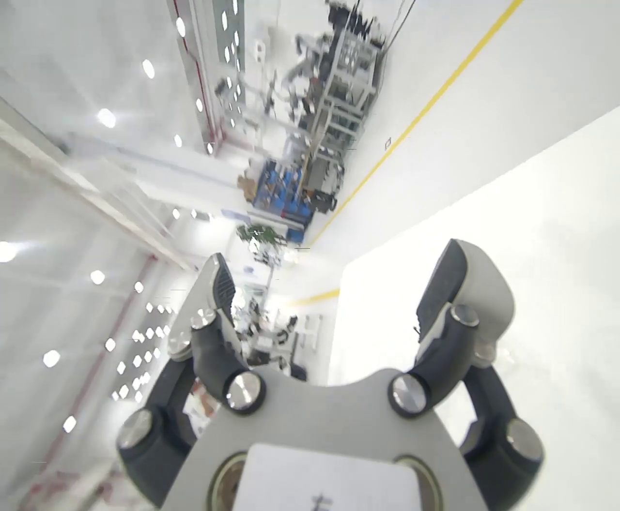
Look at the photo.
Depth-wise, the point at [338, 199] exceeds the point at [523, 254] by 3.65 meters.
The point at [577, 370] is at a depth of 0.21 meters.
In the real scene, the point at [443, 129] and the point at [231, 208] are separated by 4.35 meters, point to point.
